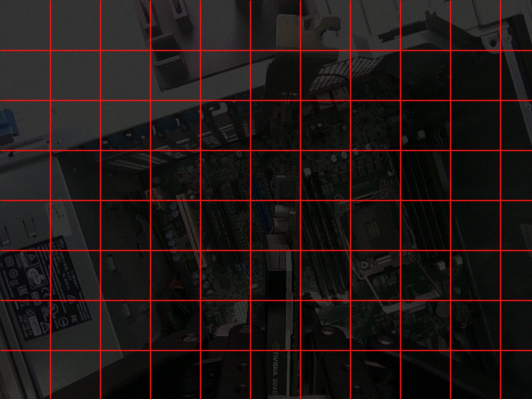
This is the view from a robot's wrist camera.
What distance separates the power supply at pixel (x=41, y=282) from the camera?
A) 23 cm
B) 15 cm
A

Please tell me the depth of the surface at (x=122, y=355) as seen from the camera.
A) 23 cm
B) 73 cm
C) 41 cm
A

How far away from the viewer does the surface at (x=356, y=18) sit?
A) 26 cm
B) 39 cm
B

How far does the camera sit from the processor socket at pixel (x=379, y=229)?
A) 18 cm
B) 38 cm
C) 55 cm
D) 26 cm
B

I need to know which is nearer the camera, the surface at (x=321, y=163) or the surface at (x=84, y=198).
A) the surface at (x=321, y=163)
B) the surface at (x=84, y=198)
B

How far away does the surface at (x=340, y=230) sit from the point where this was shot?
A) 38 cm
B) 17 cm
A

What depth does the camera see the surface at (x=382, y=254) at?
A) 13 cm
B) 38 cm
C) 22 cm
B

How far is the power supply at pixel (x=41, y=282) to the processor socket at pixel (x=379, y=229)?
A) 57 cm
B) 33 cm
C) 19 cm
B

